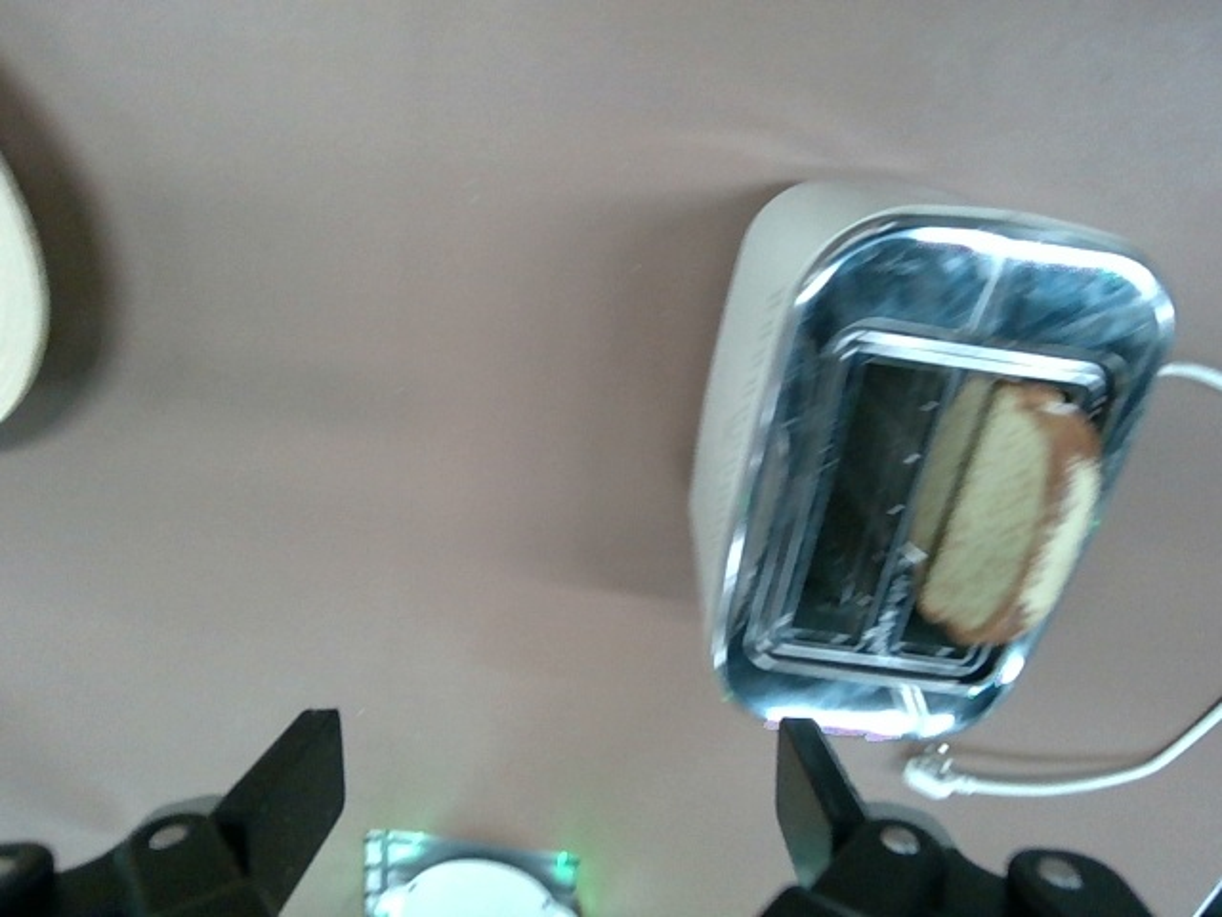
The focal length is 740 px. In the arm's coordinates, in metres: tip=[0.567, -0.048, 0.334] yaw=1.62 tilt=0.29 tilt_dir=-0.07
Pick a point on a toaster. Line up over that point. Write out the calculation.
Toaster: pixel (881, 295)
Where the gripper would land: (610, 346)
Offset right in the image: about 0.106 m
Offset up in the image: about 0.067 m
Image right, in the arm's axes = (cos(yaw), sin(yaw)) = (cos(1.62), sin(1.62)) = (-0.049, 0.999)
Image up, in the arm's axes = (-sin(yaw), cos(yaw)) = (-0.999, -0.049)
Move = offset right * image right + offset up * image up = 0.106 * (-0.049, 0.999) + 0.067 * (-0.999, -0.049) = (-0.072, 0.103) m
Goal = tip + move = (0.567, -0.048) + (-0.072, 0.103) = (0.495, 0.055) m
Distance to move = sqrt((-0.072)^2 + 0.103^2) = 0.126 m
Lined up already (within 0.02 m)? 0.126 >= 0.02, so no
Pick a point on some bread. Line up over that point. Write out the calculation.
Bread: pixel (1007, 497)
Where the gripper would land: (610, 346)
Offset right in the image: about 0.156 m
Offset up in the image: about -0.005 m
Image right, in the arm's axes = (cos(yaw), sin(yaw)) = (cos(1.62), sin(1.62)) = (-0.049, 0.999)
Image up, in the arm's axes = (-sin(yaw), cos(yaw)) = (-0.999, -0.049)
Move = offset right * image right + offset up * image up = 0.156 * (-0.049, 0.999) + (-0.005) * (-0.999, -0.049) = (-0.003, 0.156) m
Goal = tip + move = (0.567, -0.048) + (-0.003, 0.156) = (0.564, 0.108) m
Distance to move = sqrt((-0.003)^2 + 0.156^2) = 0.156 m
Lined up already (within 0.02 m)? 0.156 >= 0.02, so no
